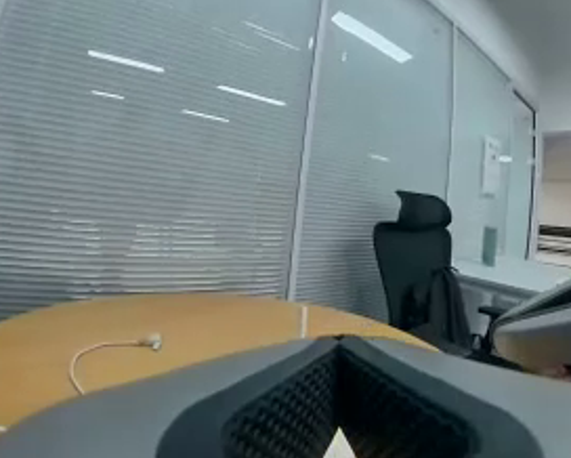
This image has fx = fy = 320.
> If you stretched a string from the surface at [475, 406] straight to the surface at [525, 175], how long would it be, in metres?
around 3.485 m
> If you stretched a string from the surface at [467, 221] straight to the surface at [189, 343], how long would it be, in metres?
around 1.911 m
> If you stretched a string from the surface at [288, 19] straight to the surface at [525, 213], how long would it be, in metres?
around 2.974 m
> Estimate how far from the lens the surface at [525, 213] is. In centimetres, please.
around 264.8 cm
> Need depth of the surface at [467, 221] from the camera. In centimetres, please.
around 191.8 cm
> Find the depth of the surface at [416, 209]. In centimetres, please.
around 123.5 cm
